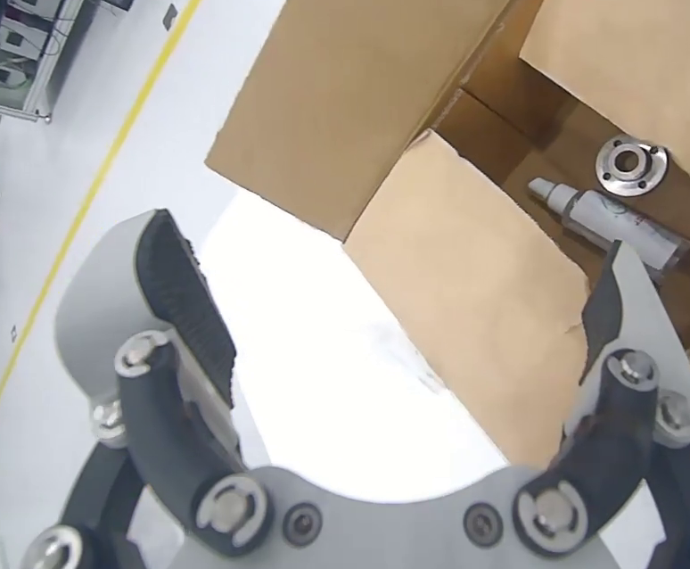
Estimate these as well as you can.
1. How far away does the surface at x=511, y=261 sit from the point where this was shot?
About 25.3 centimetres
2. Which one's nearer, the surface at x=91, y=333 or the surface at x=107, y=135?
The surface at x=91, y=333
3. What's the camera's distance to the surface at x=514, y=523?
About 6.7 centimetres
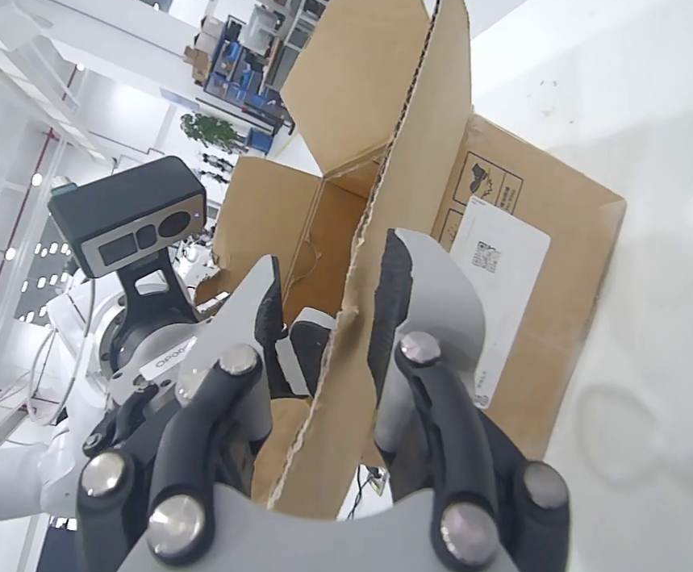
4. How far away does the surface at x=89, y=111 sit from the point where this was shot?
About 688.9 centimetres
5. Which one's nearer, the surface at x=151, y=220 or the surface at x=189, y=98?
The surface at x=151, y=220
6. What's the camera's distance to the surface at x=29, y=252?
About 719.6 centimetres
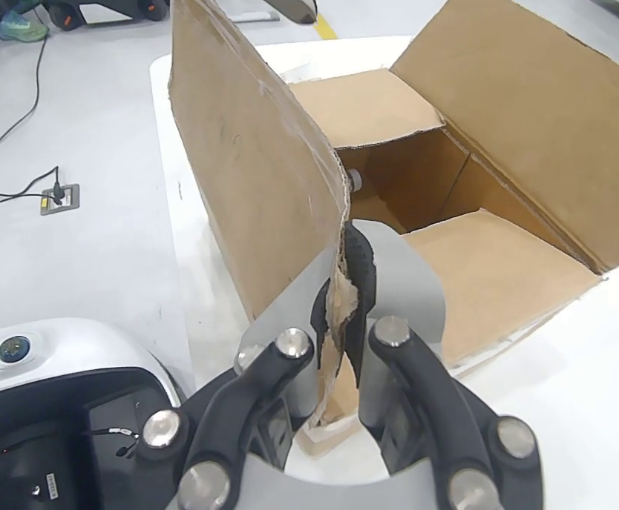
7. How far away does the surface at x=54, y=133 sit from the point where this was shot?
About 141.3 centimetres
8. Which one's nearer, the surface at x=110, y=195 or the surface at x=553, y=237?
The surface at x=553, y=237
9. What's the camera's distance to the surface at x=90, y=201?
About 124.5 centimetres
